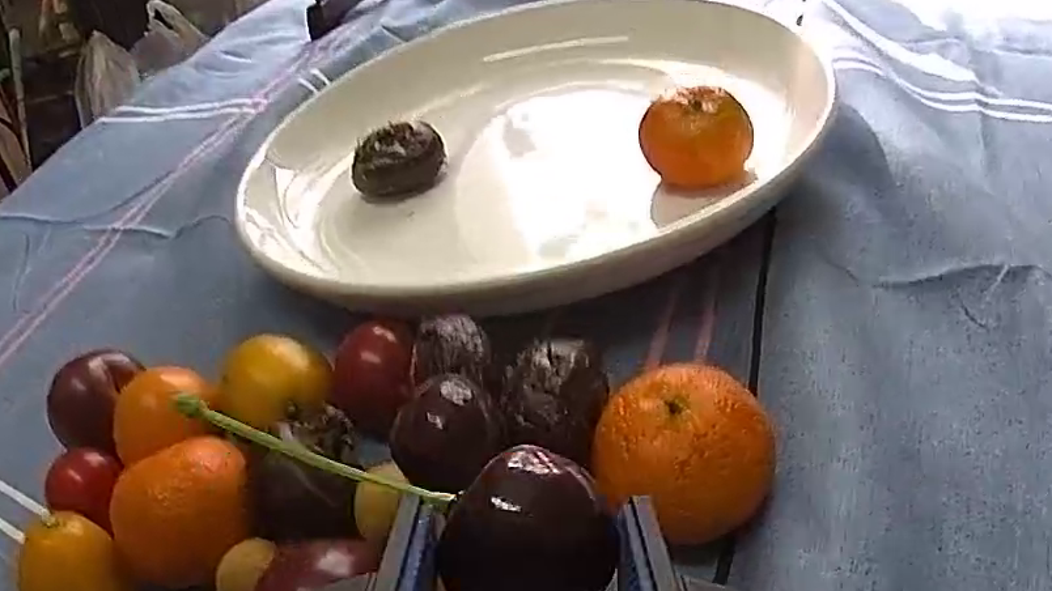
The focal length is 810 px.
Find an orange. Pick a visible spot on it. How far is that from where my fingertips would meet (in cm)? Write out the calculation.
Where the fingertips would meet: pixel (535, 540), depth ≈ 12.9 cm
Orange: pixel (687, 439), depth ≈ 17.7 cm
Forward = object depth - fingertip depth = 17.7 - 12.9 = 4.8 cm
Right of the fingertips ≈ 3.4 cm
Down from the fingertips ≈ -0.9 cm
Total distance = sqrt(forward^2 + right^2 + down^2) = sqrt(4.8^2 + 3.4^2 + (-0.9)^2) = 6.0 cm
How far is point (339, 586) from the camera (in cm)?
9.6
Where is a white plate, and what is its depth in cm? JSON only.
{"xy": [548, 209], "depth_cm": 31.4}
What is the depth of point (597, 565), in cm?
11.7
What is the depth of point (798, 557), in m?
0.163
